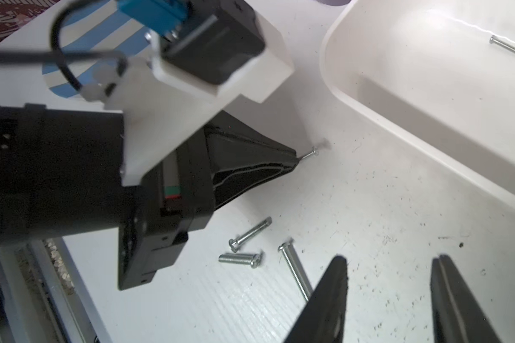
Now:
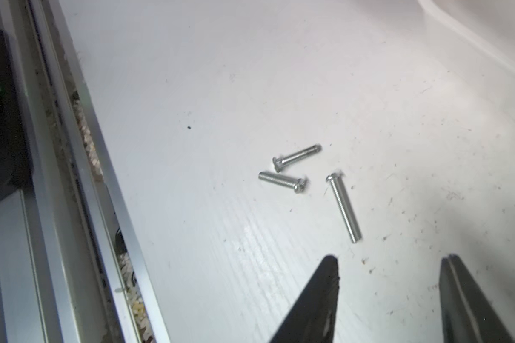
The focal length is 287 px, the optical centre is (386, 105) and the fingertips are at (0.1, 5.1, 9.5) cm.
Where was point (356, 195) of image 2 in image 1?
[307, 257]
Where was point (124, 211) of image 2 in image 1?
[97, 318]
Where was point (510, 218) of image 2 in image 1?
[435, 249]
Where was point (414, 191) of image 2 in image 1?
[355, 243]
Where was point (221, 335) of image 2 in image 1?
out of view
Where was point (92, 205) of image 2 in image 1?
[66, 319]
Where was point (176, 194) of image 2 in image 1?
[145, 292]
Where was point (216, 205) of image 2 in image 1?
[184, 295]
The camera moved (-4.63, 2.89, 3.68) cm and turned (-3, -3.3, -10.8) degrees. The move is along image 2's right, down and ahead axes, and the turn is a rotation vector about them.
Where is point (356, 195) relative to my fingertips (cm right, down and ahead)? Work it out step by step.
Same point in image 1: (307, 257)
Lens distortion: small
Without the rotation = (307, 257) rotated by (3, 3.3, 10.8) degrees = (302, 221)
Shift in x = 302 - 356 = -54 px
Pixels from centre = 302 - 386 = -84 px
Depth = (focal length · move right - pixels from centre · move ahead) / shift = (287 · (-4.63) - (-84) · 3.68) / (-54) = (-1328.81 - (-309.12)) / (-54) = -1019.69 / (-54) = 18.9 cm
Right of the camera ≈ -1.9 cm
Down from the camera ≈ 5.5 cm
From the fingertips = (right, down, depth) - fingertips = (-1.9, 5.5, 18.9) - (0.1, 5.1, 9.5) = (-2.0, 0.4, 9.4) cm
Between the fingers? no
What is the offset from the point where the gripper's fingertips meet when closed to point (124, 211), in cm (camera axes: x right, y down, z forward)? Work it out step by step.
Same point in image 1: (97, 318)
Lens distortion: small, but non-square pixels can throw off triangulation
Estimated depth ≈ 20.6 cm
Right of the camera ≈ -18.9 cm
Down from the camera ≈ 7.1 cm
From the fingertips = (right, down, depth) - fingertips = (-18.9, 7.1, 20.6) - (0.1, 5.1, 9.5) = (-19.0, 2.0, 11.1) cm
Between the fingers? no
